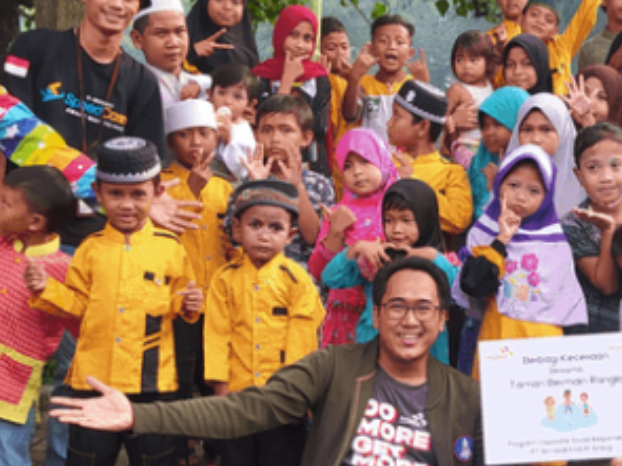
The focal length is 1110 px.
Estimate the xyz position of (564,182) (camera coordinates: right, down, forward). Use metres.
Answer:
(1.20, -0.24, 5.20)

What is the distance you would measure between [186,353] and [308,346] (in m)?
0.59

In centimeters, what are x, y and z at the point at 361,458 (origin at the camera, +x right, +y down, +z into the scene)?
(19, 83, 410)

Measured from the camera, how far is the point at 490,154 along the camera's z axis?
214 inches

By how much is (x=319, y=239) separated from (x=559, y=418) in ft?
5.25

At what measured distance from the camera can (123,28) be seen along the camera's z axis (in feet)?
18.1

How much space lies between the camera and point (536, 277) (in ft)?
15.1

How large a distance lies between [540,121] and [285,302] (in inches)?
55.4

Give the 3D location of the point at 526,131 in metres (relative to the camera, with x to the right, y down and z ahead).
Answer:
(0.98, -0.46, 5.01)

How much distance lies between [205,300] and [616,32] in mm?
3555

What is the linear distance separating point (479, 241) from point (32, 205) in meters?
1.85

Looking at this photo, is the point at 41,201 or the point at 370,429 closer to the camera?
the point at 370,429

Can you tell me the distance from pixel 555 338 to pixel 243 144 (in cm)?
228

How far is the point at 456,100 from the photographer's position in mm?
6165

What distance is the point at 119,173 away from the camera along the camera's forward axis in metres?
4.68

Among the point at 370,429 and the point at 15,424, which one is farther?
the point at 15,424

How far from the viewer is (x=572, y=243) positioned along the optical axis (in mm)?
4842

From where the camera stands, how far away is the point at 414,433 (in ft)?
13.6

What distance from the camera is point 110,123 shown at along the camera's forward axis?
18.1 feet

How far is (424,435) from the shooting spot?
414 centimetres

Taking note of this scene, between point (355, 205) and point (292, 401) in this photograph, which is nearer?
point (292, 401)
